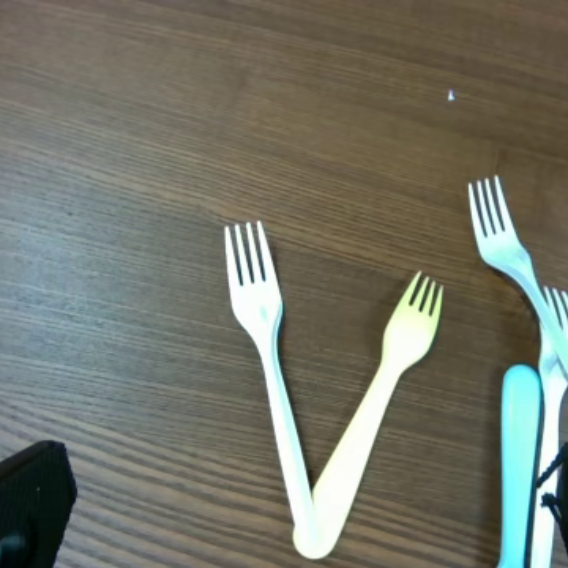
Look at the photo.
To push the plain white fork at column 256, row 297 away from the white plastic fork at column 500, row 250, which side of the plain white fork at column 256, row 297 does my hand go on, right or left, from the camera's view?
right
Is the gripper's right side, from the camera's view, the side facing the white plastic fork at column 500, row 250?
yes
